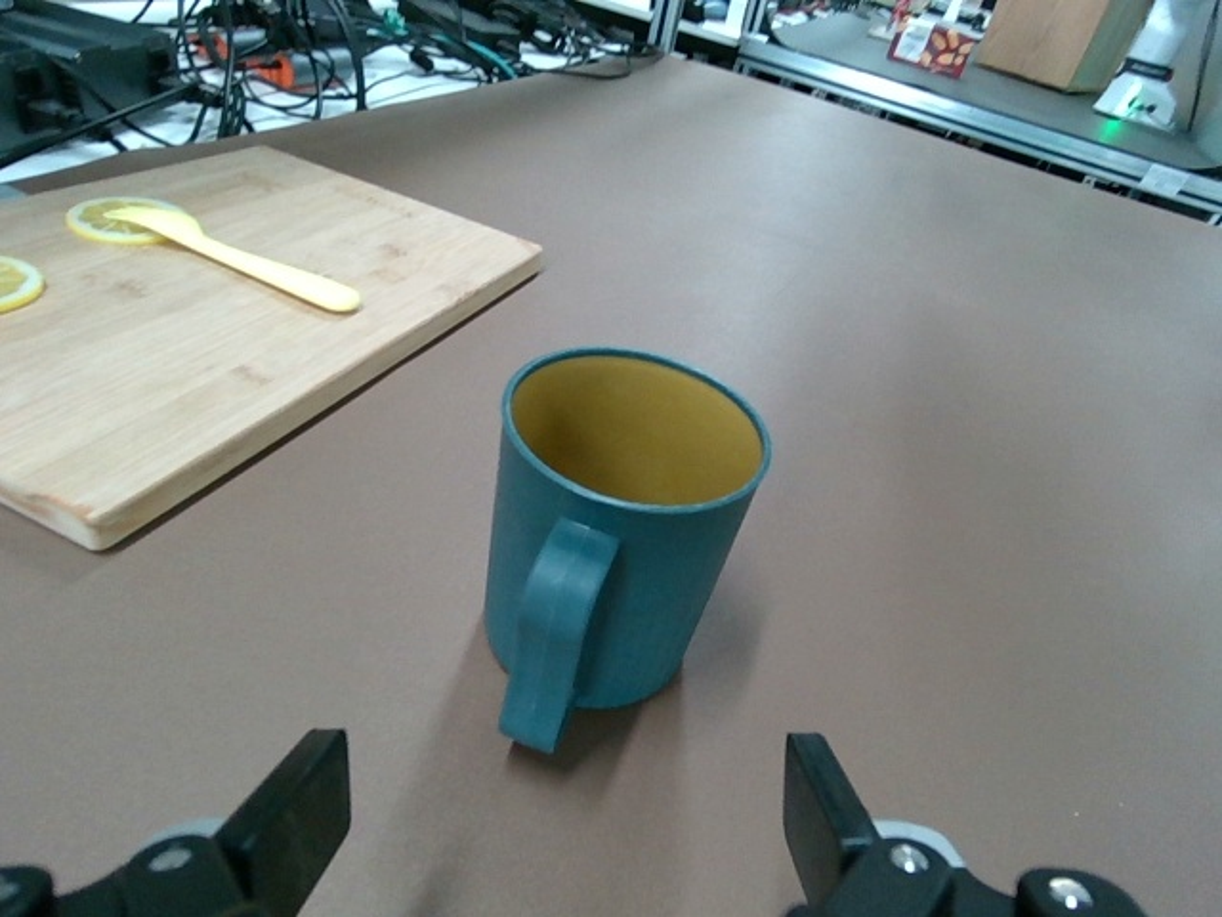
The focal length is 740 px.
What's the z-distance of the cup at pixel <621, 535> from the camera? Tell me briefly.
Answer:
Depth: 19.4 centimetres.
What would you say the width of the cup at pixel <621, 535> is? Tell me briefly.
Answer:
About 7.1 centimetres, judging by the image.
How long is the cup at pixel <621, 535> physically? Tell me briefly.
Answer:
Maybe 11.9 centimetres.
